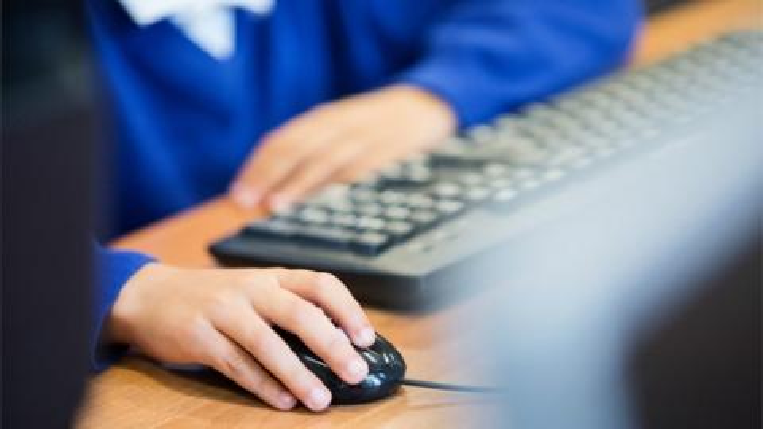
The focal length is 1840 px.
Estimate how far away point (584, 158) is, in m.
1.248
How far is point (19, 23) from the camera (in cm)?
68.3
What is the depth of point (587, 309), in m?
0.857
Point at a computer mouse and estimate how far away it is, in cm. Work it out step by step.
Pixel: (371, 385)
Endpoints: (277, 331), (401, 380)
Size in pixels = √((401 − 277)² + (380 − 331)²) = 133 px
Actual size ≈ 7.0 cm
Distance from the camera = focal length × actual size / size in pixels = 1840 × 7.0 / 133 = 96.8 cm
